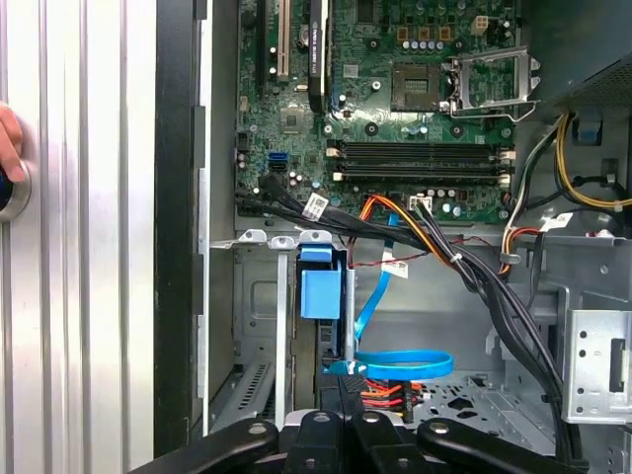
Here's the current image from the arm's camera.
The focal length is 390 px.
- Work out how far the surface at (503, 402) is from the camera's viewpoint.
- ~32.4 centimeters.
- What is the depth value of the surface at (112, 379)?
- ~38.4 centimeters.
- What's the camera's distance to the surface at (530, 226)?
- ~35.3 centimeters.
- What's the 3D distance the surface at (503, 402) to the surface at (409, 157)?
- ~22.1 centimeters.
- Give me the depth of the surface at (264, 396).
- ~28.4 centimeters.
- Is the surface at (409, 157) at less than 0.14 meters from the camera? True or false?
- False.
